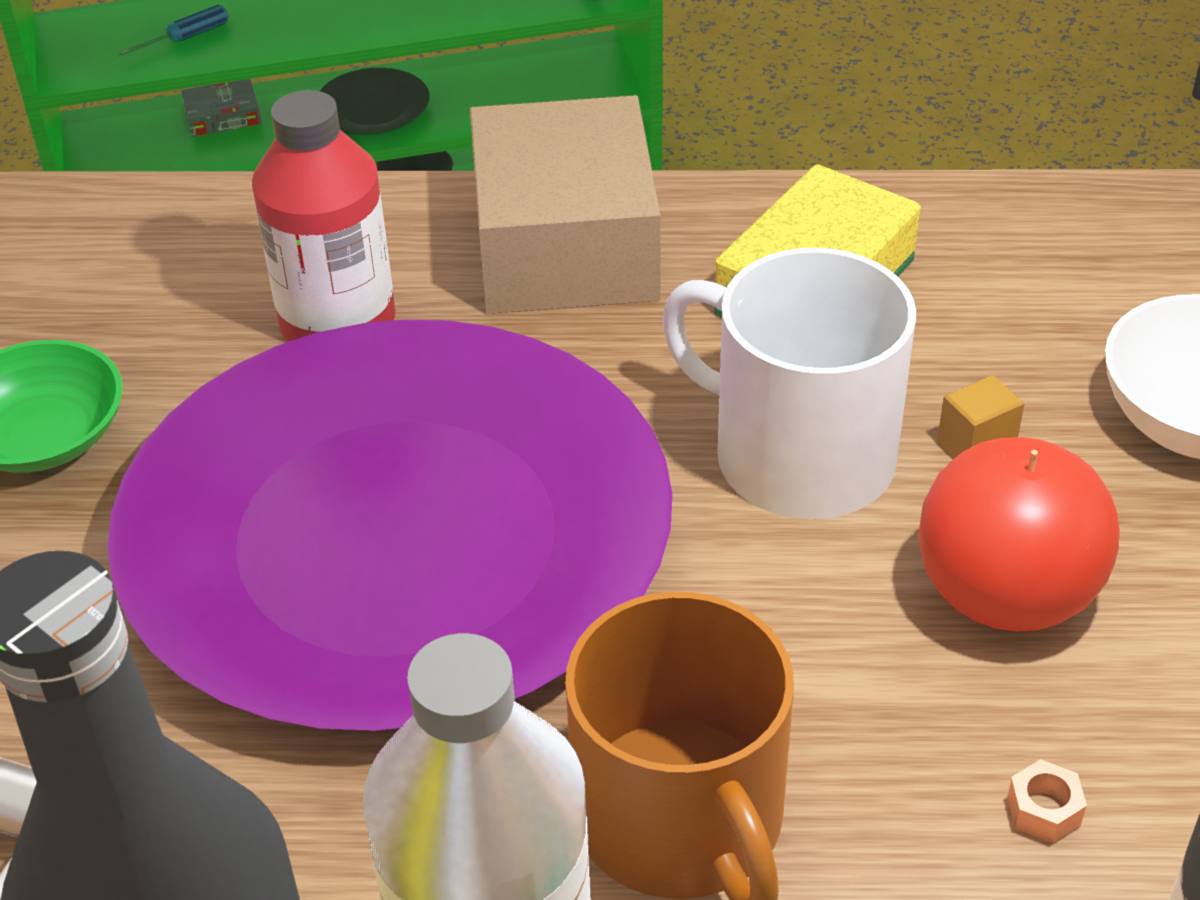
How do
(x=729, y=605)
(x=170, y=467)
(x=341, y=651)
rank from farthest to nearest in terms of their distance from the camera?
(x=170, y=467)
(x=341, y=651)
(x=729, y=605)

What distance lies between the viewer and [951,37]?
2637mm

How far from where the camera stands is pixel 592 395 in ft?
2.841

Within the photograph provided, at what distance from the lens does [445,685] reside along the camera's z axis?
52.9cm

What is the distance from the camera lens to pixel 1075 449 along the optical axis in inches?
33.93

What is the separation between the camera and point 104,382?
2.909 ft

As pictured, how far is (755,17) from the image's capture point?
105.75 inches

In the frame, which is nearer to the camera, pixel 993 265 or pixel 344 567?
pixel 344 567

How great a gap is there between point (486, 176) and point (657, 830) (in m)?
0.388

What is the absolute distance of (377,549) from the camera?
0.821 metres

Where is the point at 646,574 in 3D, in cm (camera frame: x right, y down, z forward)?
(2.0, 5.3, 78.2)

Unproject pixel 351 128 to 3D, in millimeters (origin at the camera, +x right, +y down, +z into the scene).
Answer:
(-298, -385, 2218)

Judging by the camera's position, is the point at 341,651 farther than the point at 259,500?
No

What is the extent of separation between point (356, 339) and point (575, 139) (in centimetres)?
15.9

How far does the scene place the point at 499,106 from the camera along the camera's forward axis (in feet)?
3.193

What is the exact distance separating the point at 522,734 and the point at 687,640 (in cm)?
17.4

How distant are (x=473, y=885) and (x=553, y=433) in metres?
0.343

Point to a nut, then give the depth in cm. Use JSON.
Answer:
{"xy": [1053, 786], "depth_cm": 72.2}

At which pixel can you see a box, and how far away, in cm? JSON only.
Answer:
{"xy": [565, 204], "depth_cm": 91.2}
